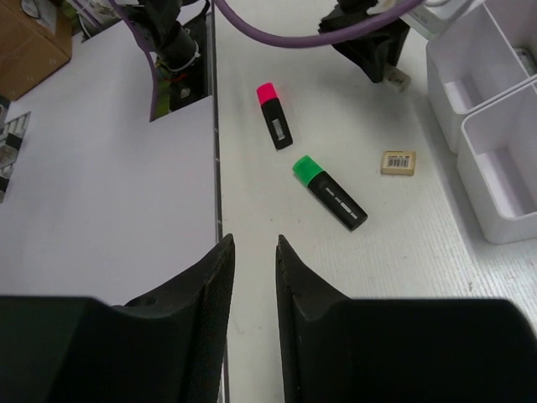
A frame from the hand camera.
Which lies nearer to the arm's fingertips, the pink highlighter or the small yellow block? The small yellow block
